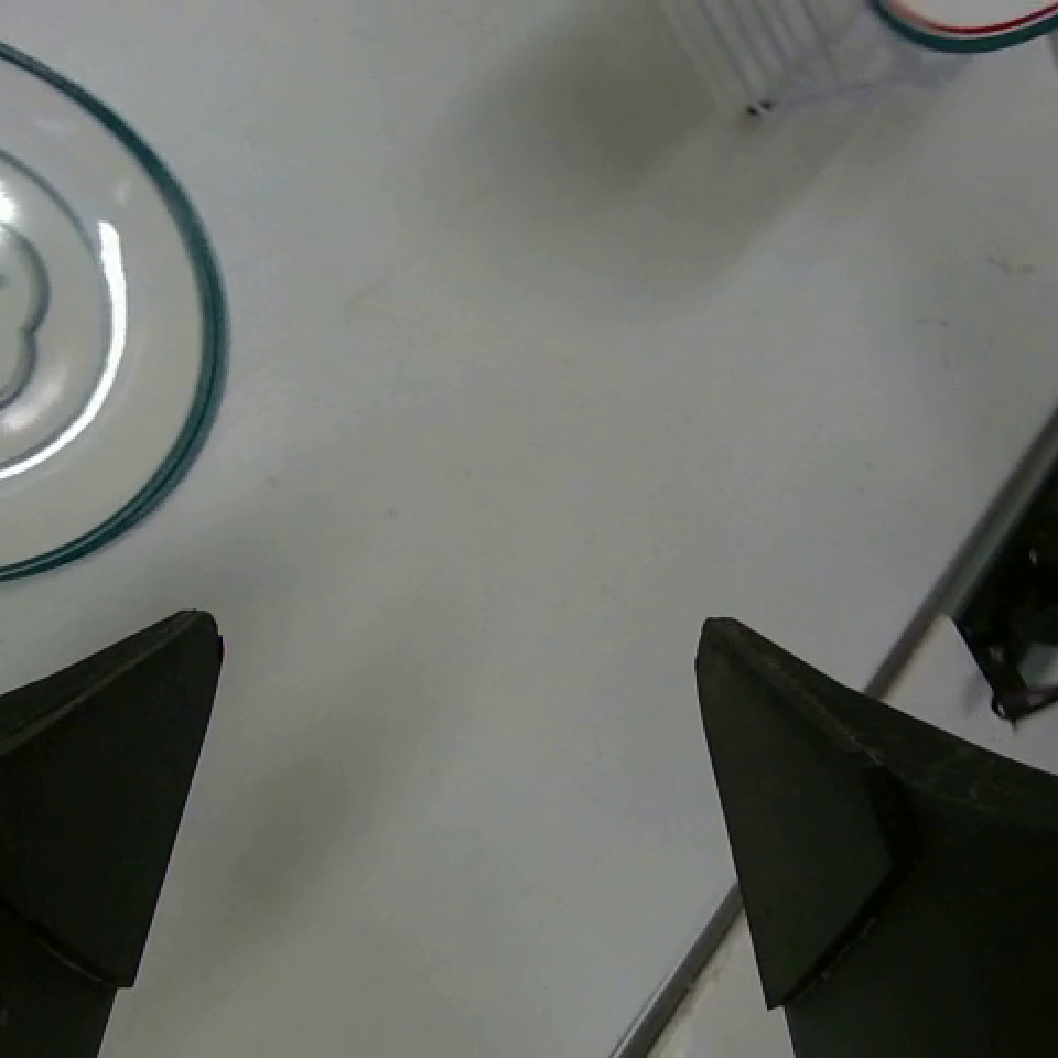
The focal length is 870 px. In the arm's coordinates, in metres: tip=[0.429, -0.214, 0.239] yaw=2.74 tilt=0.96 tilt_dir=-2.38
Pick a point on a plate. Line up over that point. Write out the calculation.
Plate: pixel (12, 309)
Going straight down, the gripper lands at: (194, 562)
Gap right in the image ≈ -0.064 m
Gap up in the image ≈ 0.092 m
Image right, in the arm's axes = (cos(yaw), sin(yaw)) = (cos(2.74), sin(2.74)) = (-0.920, 0.391)
Image up, in the arm's axes = (-sin(yaw), cos(yaw)) = (-0.391, -0.920)
Move = gap right × image right + gap up × image up = -0.064 × (-0.920, 0.391) + 0.092 × (-0.391, -0.920) = (0.023, -0.110) m
Target = tip + move = (0.429, -0.214) + (0.023, -0.110) = (0.452, -0.324) m
Distance to move = √(0.023² + (-0.110)²) = 0.112 m
Lined up before the move (within 0.02 m)? 0.112 ≥ 0.02, so no
